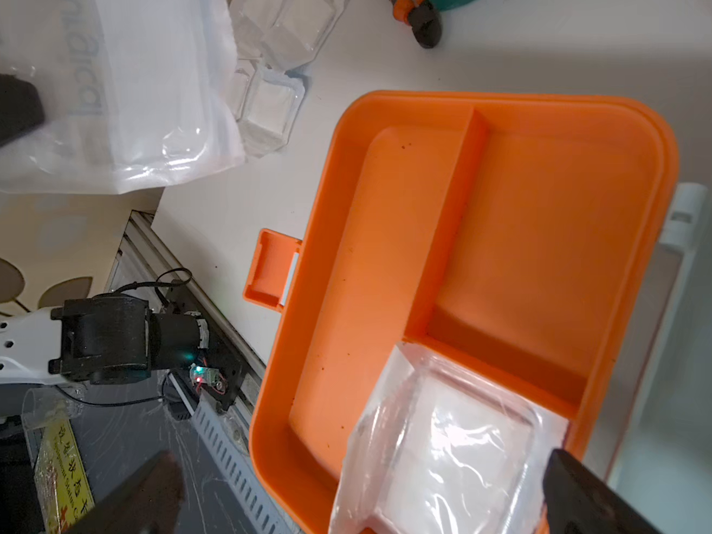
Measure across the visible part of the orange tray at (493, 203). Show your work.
Physical size ≈ 16.7 cm
Opposite edges: (281, 318), (625, 327)
Size in pixels = √((625 - 281)² + (327 - 318)²) = 344 px
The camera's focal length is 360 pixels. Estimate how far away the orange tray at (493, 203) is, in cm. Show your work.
Distance = focal length · physical size / size in pixels = 360 · 16.7 / 344 = 17.5 cm
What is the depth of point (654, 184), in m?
0.123
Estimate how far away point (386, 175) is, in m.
0.216
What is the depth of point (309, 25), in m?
0.421
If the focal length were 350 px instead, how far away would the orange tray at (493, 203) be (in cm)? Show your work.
Distance = focal length · physical size / size in pixels = 350 · 16.7 / 344 = 17.0 cm
